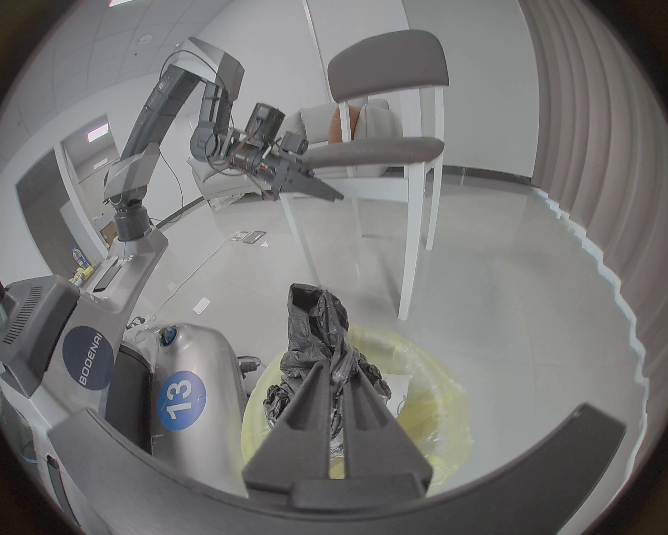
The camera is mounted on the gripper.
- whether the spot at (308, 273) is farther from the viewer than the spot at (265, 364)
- yes
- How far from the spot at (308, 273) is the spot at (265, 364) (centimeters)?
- 31.8 centimeters
